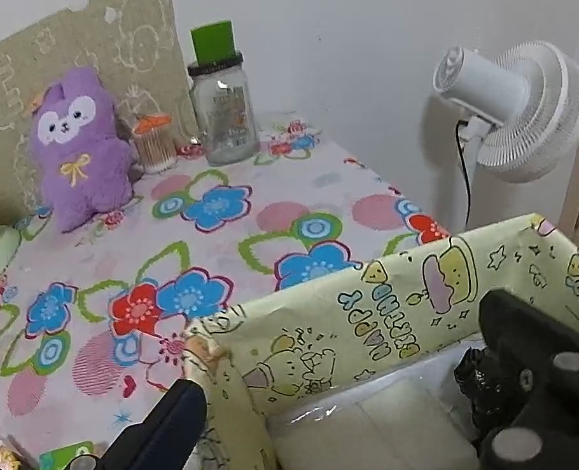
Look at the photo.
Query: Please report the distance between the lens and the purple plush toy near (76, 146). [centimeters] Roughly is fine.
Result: approx. 45 centimeters
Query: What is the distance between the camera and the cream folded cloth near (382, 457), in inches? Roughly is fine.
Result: approx. 6 inches
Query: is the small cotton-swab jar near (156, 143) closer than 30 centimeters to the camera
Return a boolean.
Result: false
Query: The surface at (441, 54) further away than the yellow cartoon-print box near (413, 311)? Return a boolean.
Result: true
